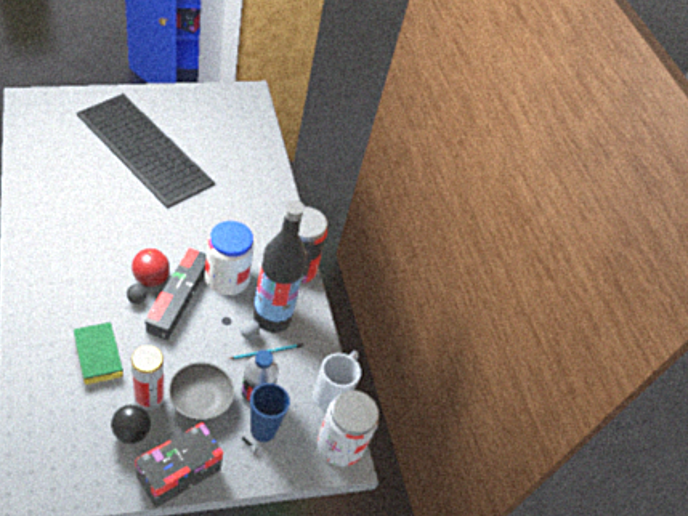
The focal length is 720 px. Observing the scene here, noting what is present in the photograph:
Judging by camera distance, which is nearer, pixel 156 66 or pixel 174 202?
pixel 174 202

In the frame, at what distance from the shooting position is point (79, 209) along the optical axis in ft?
4.847

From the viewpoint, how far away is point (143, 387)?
1146 millimetres

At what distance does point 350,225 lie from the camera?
232.1 centimetres

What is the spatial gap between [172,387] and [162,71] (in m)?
1.839

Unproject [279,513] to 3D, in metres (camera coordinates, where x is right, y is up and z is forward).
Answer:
(-0.167, -0.675, 1.847)

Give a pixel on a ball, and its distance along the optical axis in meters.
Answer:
[130, 423], 1.121 meters

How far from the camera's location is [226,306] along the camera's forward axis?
138.9 cm

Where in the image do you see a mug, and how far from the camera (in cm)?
(339, 374), 130.1 cm

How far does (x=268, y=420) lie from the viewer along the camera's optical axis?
3.735 ft

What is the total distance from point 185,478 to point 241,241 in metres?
0.453

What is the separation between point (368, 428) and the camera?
1.132 m

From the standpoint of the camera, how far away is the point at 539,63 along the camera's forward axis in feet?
4.315

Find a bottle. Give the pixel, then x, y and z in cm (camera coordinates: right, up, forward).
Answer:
[259, 374], at (-14.1, -19.3, 118.5)

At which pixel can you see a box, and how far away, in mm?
(178,465), 1084 mm

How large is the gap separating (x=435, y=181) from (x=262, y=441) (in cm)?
77.9

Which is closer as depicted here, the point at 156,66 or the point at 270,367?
the point at 270,367

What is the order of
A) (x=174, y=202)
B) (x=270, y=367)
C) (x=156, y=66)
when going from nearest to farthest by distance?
(x=270, y=367)
(x=174, y=202)
(x=156, y=66)

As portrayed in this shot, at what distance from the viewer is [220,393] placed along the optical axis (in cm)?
125.5

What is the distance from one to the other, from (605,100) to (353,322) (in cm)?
127.8

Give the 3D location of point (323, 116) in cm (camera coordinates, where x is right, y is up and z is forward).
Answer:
(-9.1, 55.0, 293.9)
